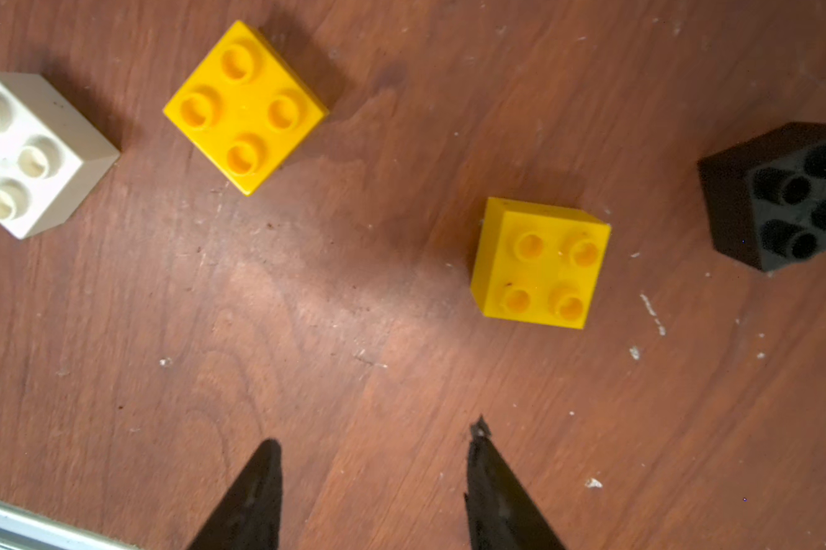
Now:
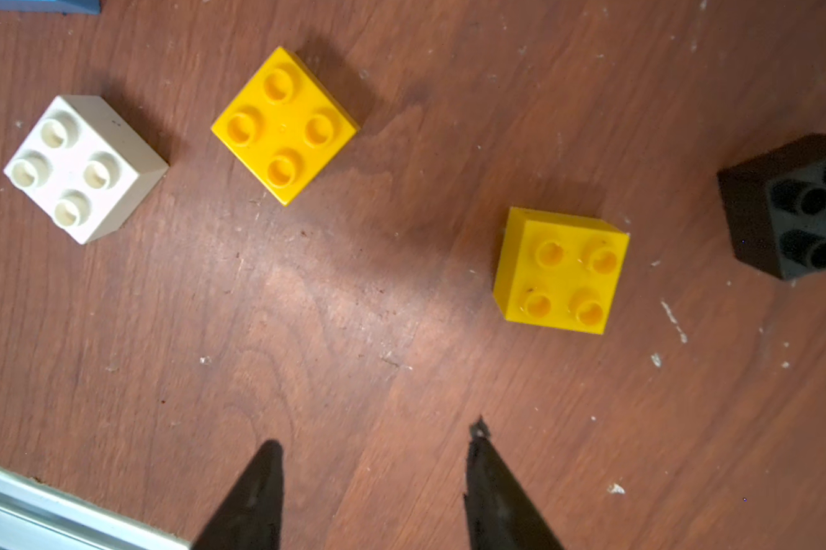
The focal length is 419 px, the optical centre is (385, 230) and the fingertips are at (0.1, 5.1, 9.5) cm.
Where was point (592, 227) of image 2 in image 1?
[572, 218]
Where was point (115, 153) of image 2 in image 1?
[55, 138]
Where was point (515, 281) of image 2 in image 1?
[493, 275]
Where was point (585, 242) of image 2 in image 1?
[566, 233]
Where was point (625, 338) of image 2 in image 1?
[604, 331]
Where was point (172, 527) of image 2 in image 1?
[133, 539]
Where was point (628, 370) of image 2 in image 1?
[607, 364]
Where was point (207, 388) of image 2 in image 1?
[168, 392]
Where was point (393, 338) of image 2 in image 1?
[366, 336]
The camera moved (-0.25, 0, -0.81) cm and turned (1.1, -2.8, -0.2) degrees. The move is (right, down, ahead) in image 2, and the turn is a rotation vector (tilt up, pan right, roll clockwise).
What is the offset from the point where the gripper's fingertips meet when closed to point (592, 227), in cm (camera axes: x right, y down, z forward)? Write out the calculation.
Same point in image 1: (572, 218)
Lens distortion: small
Corrected for the turn = (572, 218) rotated by (-1.1, 2.8, 0.2) degrees = (597, 227)
Disparity in x = 597 - 592 = 5 px, too small to triangulate
Depth by eye ≈ 12.8 cm
Right of the camera = (x - centre x) × depth / focal length = (592 - 385) × 12.8 / 419 = 6.3 cm
Down from the camera = (y - centre y) × depth / focal length = (227 - 230) × 12.8 / 419 = -0.1 cm
From the fingertips = (right, down, depth) - fingertips = (6.3, -0.1, 12.8) - (0.1, 5.1, 9.5) = (6.2, -5.2, 3.3) cm
Between the fingers? no
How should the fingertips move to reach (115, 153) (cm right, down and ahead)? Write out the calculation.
Same point in image 1: (55, 138)
Lens distortion: small
Corrected for the turn = (55, 138) rotated by (-1.1, 2.8, 0.2) degrees = (88, 148)
Disparity in x = 88 - 115 = -27 px
Pixels from centre = 88 - 385 = -297 px
Depth = (focal length × move right - pixels from centre × move ahead) / disparity = (419 × (-0.25) - (-297) × (-0.81)) / (-27) = (-104.75 - 240.57) / (-27) = -345.32 / (-27) = 12.8 cm
Right of the camera ≈ -8.3 cm
Down from the camera ≈ -2.2 cm
From the fingertips = (right, down, depth) - fingertips = (-8.3, -2.2, 12.8) - (0.1, 5.1, 9.5) = (-8.4, -7.3, 3.3) cm
Between the fingers? no
